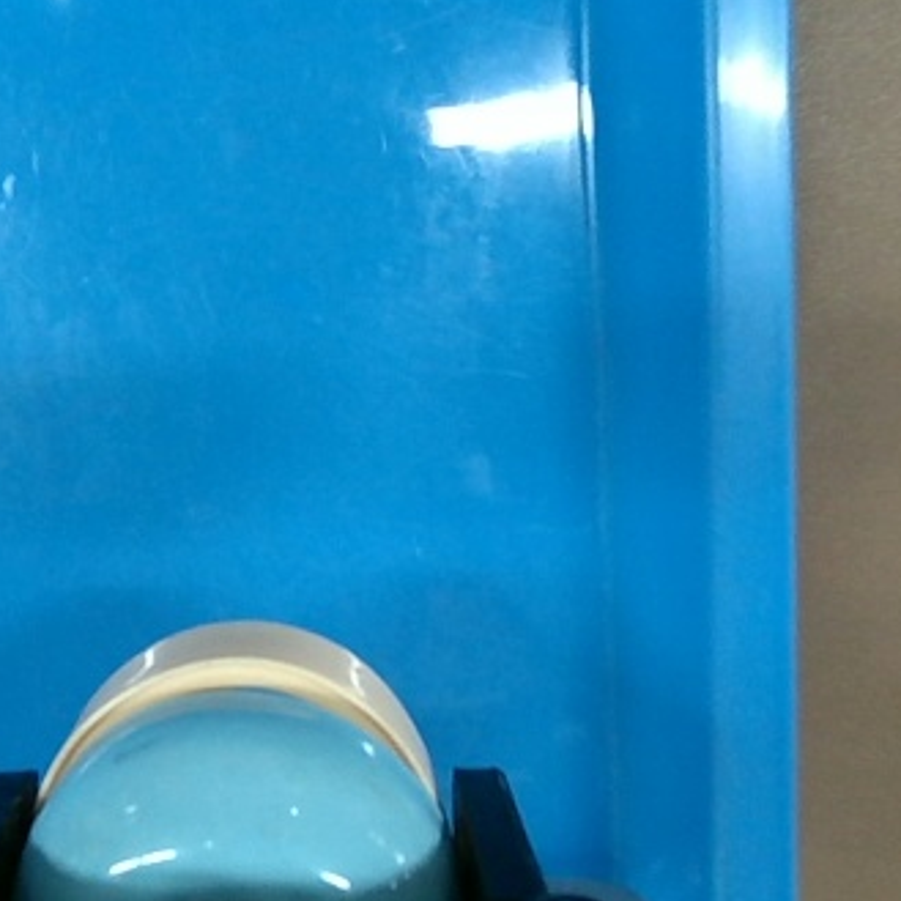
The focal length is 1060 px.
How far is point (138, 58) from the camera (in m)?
0.187
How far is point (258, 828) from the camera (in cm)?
12.2
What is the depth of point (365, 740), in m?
0.136
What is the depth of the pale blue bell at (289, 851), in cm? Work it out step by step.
Real span ≈ 5.3 cm
Endpoints: (23, 851), (453, 851)
Apparent span = 453 − 23 = 430 px
Depth = focal length × real span / apparent span = 1060 × 5.3 / 430 = 13.1 cm
